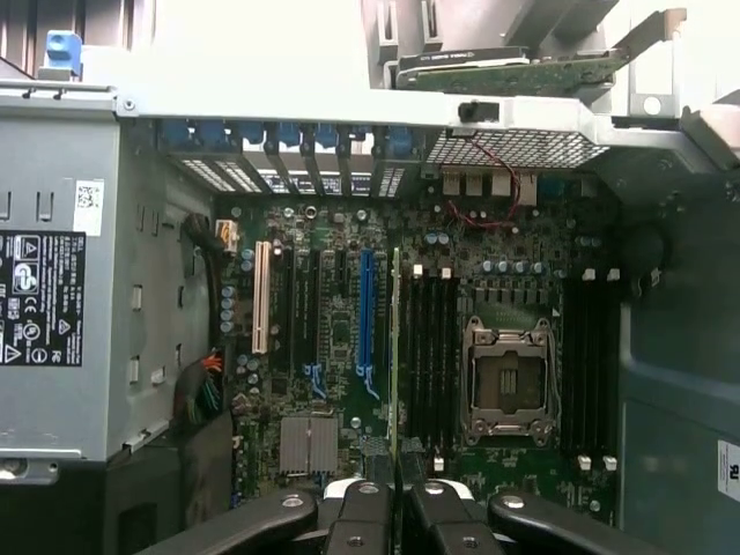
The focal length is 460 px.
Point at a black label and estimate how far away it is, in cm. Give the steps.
Location: (42, 263)
Edges: (43, 232), (43, 365)
Apparent size = 365 - 232 = 133 px
True size ≈ 6.3 cm
Distance from the camera = focal length * true size / apparent size = 460 * 6.3 / 133 = 21.8 cm
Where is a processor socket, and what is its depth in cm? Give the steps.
Location: (504, 380)
Edges: (506, 435), (510, 331)
Apparent size = sqrt((510 - 506)^2 + (435 - 331)^2) = 104 px
True size ≈ 8.3 cm
Distance from the camera = focal length * true size / apparent size = 460 * 8.3 / 104 = 36.7 cm
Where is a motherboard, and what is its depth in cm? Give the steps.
Location: (424, 334)
Edges: (222, 345), (616, 349)
Apparent size = sqrt((616 - 222)^2 + (349 - 345)^2) = 394 px
True size ≈ 31.5 cm
Distance from the camera = focal length * true size / apparent size = 460 * 31.5 / 394 = 36.8 cm
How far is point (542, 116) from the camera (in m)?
0.22
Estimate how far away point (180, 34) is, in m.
0.38
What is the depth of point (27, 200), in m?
0.21
